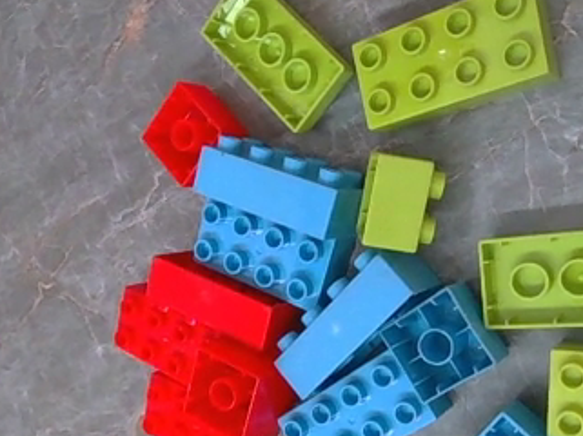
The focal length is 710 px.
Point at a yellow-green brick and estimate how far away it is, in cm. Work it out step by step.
Location: (485, 46)
Edge pixels: (360, 85), (547, 24)
Apparent size = sqrt((547 - 360)^2 + (85 - 24)^2) = 197 px
True size ≈ 6.4 cm
Distance = focal length * true size / apparent size = 710 * 6.4 / 197 = 23.1 cm
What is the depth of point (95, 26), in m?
0.347
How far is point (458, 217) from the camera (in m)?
0.264
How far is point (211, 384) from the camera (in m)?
0.297
